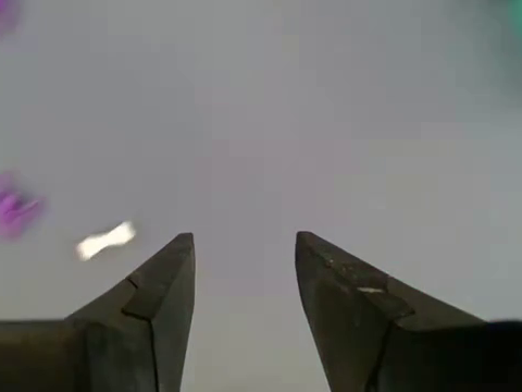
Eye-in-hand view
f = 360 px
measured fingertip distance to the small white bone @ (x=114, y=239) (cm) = 9
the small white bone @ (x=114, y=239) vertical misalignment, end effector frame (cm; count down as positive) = 3
